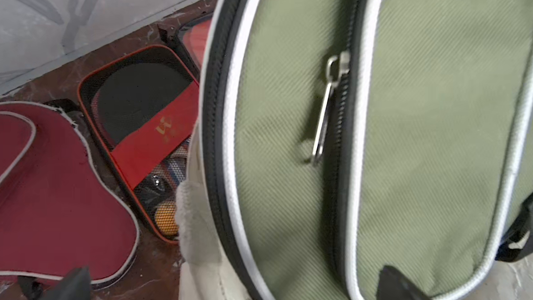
Measured from the fingertips, the bag located at (1,203) is 37.6 centimeters away.
